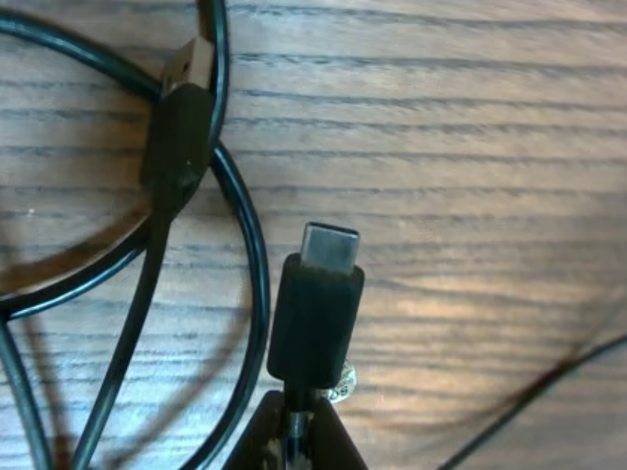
distance from camera to the spot at 150,374 ... 12.9 centimeters
depth separation the spot at 413,120 to the spot at 605,244 ... 3.1 centimeters
the spot at 51,59 camera range ... 10.1 centimeters
distance camera to the spot at 81,51 ... 10.0 centimeters
the spot at 53,374 depth (from camera) ... 12.2 centimeters
